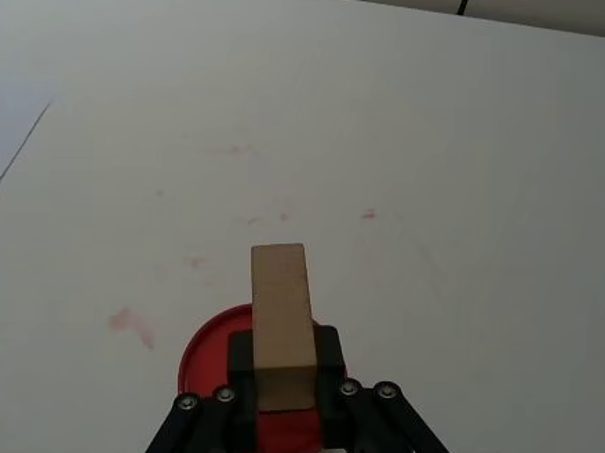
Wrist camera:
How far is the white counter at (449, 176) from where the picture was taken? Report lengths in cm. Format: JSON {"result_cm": 31.6}
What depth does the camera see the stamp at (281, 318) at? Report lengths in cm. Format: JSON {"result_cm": 16.3}
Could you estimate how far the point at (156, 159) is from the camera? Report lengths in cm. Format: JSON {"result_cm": 29.5}
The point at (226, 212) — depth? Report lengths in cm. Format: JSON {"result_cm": 28.2}
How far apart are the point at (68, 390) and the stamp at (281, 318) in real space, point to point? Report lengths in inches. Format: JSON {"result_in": 4.4}
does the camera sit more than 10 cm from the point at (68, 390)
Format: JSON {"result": true}
